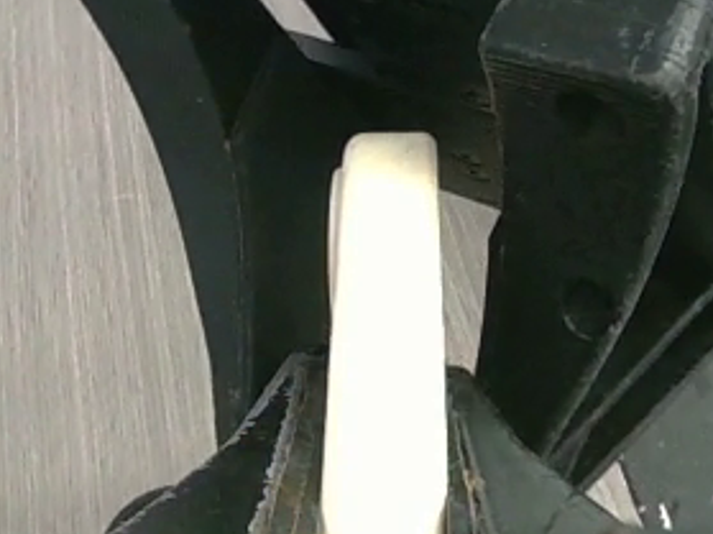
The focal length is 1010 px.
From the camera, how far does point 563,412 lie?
142mm

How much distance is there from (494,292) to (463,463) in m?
0.039

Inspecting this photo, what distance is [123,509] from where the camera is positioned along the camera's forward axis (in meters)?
0.349

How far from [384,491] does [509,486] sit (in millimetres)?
12

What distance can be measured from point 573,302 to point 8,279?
12.68 inches

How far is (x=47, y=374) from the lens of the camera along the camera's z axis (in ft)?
1.256

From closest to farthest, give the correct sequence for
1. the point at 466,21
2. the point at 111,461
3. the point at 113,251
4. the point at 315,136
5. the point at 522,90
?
the point at 522,90 < the point at 466,21 < the point at 315,136 < the point at 111,461 < the point at 113,251

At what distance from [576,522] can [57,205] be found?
378 millimetres

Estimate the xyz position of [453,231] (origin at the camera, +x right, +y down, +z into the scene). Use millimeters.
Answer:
(44, -16, 449)

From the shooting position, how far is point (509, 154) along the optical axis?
117 millimetres

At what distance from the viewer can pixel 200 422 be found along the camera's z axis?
0.378 metres

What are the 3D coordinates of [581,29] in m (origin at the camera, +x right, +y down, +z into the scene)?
(0.023, -0.024, 0.101)

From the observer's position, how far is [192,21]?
0.135 meters

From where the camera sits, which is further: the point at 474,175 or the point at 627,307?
the point at 474,175

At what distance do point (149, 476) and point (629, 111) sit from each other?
0.972 ft

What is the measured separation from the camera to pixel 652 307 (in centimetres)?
16.2

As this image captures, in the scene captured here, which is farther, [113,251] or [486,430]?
[113,251]

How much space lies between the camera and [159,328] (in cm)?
40.1

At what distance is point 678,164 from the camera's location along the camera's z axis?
10.7 centimetres

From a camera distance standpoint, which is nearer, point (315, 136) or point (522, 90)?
point (522, 90)

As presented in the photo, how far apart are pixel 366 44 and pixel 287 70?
0.044 ft

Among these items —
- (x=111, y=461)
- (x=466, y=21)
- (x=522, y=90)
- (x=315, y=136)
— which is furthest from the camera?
(x=111, y=461)

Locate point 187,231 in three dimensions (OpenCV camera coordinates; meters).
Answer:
(-0.028, -0.006, 0.167)
